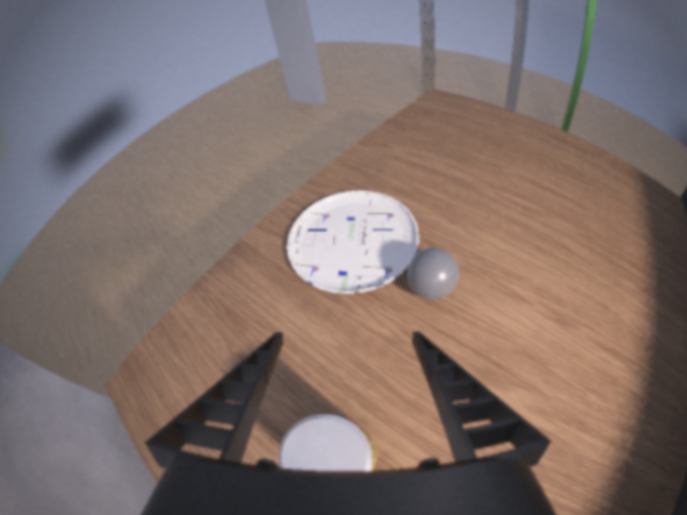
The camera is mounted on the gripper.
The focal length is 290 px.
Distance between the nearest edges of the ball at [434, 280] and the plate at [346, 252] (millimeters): 10mm
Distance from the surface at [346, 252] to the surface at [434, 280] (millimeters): 152mm
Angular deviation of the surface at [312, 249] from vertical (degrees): 90 deg
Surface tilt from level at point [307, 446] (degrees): 0 deg
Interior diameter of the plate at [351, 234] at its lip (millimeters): 197mm
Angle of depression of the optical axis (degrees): 52 deg
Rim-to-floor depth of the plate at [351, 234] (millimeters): 12mm
